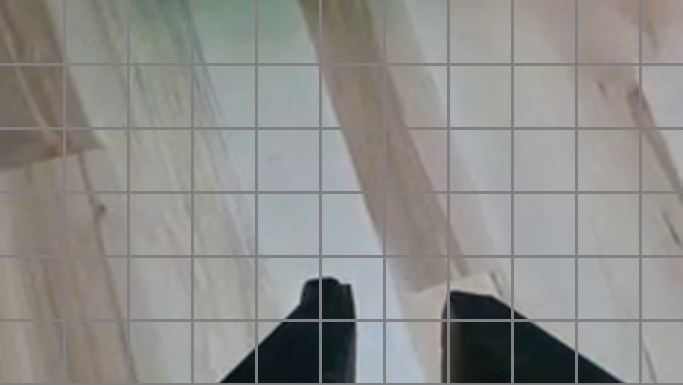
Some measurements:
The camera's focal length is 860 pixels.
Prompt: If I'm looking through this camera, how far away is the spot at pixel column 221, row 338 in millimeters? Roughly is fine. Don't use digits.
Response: three hundred eight millimetres

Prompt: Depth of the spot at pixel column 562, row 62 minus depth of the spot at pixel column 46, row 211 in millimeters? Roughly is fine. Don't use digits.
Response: fifty-eight millimetres

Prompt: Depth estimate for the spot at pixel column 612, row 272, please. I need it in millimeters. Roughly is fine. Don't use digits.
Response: three hundred forty-three millimetres

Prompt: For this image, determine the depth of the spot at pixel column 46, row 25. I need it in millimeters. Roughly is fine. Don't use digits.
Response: three hundred thirty-one millimetres

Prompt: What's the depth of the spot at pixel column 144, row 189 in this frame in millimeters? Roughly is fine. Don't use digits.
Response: three hundred nineteen millimetres

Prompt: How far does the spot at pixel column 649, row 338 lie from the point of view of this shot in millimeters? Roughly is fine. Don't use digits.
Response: three hundred thirty-seven millimetres

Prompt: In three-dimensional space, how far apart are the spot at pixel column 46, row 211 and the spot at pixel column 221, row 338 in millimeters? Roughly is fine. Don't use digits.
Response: seventy-nine millimetres

